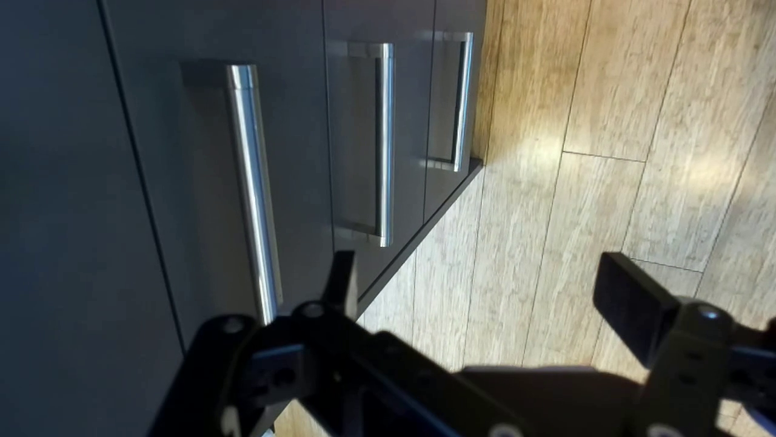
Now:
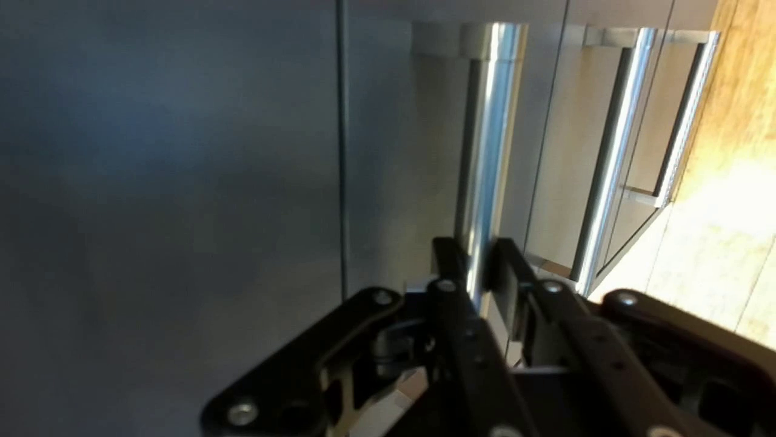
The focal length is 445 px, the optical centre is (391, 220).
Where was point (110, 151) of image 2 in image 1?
out of view
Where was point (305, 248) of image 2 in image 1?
[121, 232]
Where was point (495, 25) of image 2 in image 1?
[233, 66]
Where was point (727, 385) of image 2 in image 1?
on the gripper
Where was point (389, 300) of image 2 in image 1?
on the gripper
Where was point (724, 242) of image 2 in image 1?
[524, 193]
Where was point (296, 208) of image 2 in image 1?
[107, 203]
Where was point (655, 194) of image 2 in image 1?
[453, 163]
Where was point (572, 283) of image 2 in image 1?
[377, 238]
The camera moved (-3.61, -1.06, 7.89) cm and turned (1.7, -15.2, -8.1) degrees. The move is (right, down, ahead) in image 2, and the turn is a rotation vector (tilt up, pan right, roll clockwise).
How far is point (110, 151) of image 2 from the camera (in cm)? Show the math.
Match in image 1: out of view, so can't triangulate
Depth ≈ 9.1 cm
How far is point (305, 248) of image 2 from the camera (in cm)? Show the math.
Match in image 1: (121, 232)
Lens distortion: small
Corrected for the turn = (121, 232) rotated by (-1.7, 15.2, 8.1) degrees = (263, 217)
Disparity in x = 263 - 305 = -42 px
Pixels from centre = 263 - 391 = -128 px
Depth = (focal length × move right - pixels from centre × move ahead) / disparity = (445 × (-3.61) - (-128) × 7.89) / (-42) = (-1606.45 - (-1009.92)) / (-42) = -596.53 / (-42) = 14.2 cm
